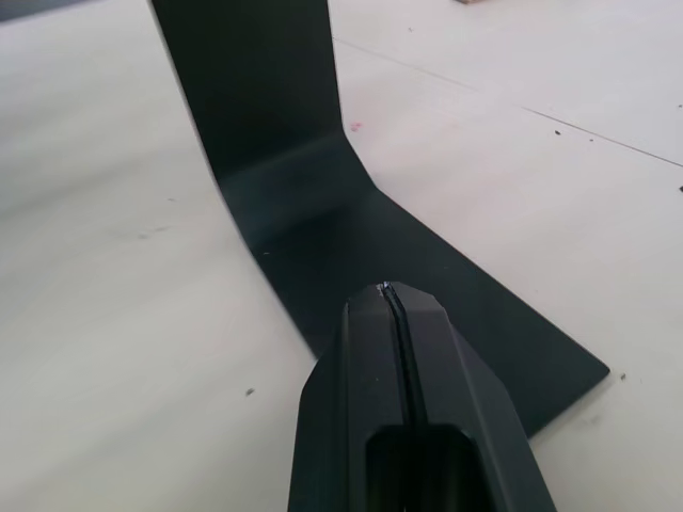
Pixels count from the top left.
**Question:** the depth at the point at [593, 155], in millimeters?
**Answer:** Approx. 174 millimeters.

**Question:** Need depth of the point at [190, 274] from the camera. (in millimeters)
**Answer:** Approx. 143 millimeters.

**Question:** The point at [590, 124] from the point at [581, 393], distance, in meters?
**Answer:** Approx. 0.142 meters.

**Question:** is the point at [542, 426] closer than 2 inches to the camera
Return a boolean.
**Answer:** False

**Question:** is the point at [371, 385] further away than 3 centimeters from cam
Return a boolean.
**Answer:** True

